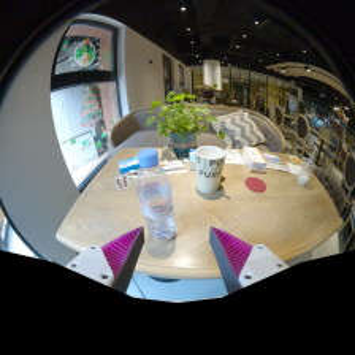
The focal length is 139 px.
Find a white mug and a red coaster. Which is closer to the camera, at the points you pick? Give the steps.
White mug: at (210, 168), depth ~ 37.9 cm
Red coaster: at (256, 184), depth ~ 45.9 cm
Comparison: 37.9 < 45.9
Closer to the camera: white mug
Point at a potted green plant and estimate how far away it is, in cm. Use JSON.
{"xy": [182, 118], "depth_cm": 54.5}
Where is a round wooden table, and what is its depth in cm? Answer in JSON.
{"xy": [238, 218], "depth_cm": 34.8}
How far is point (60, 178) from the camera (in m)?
0.701
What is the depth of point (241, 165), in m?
0.574
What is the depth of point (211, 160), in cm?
36.2
